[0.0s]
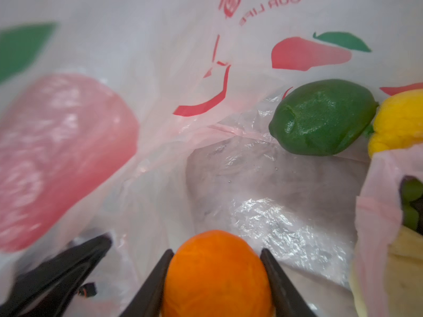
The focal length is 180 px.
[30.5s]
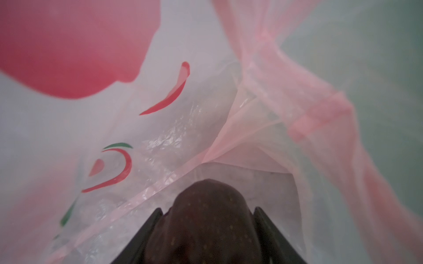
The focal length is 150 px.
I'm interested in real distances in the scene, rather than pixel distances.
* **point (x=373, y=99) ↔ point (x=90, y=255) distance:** 0.312 m
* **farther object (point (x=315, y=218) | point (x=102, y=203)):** point (x=102, y=203)
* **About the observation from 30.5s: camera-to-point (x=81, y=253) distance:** 0.157 m
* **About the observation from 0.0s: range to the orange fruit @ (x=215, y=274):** 0.069 m
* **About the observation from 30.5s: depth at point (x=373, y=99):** 0.135 m
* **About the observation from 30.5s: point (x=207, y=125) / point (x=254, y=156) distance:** 0.055 m
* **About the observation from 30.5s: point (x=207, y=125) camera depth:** 0.159 m
